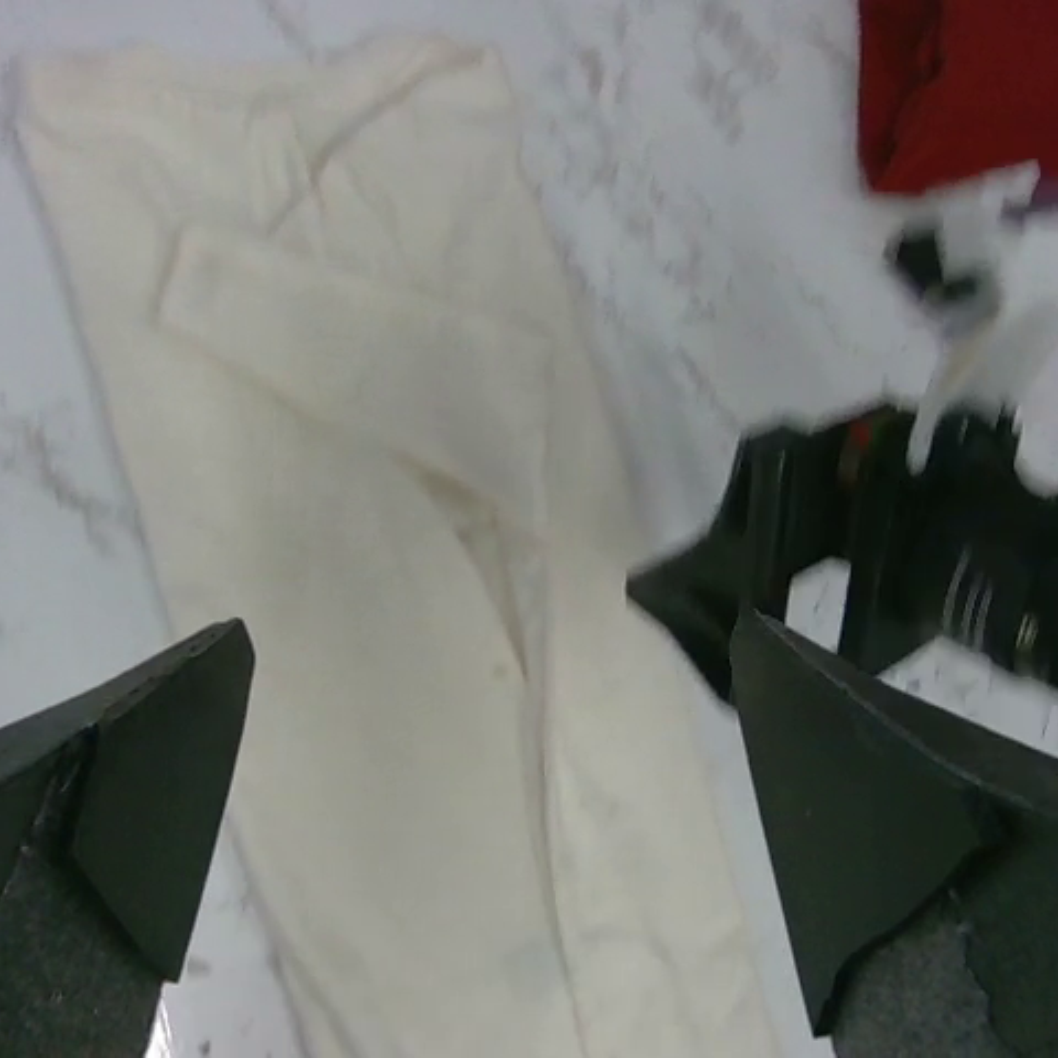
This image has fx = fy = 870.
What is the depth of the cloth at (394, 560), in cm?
42.8
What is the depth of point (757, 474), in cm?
25.3
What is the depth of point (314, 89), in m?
0.440
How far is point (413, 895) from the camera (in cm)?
39.5
